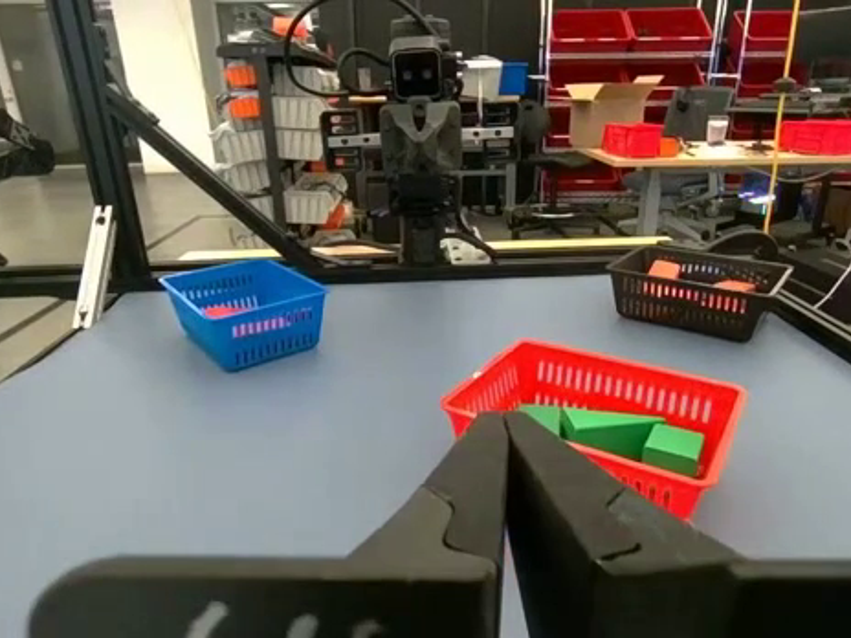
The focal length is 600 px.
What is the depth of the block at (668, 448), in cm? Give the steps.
Physical size ≈ 2.9 cm
Endpoints: (645, 442), (698, 456)
Size in the image = √((698 − 645)² + (456 − 442)²) = 55 px
Depth = focal length × physical size ÷ size in the image = 600 × 2.9 ÷ 55 = 31.6 cm
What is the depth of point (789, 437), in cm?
40.5
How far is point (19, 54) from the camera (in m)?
3.848
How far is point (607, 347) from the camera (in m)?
0.545
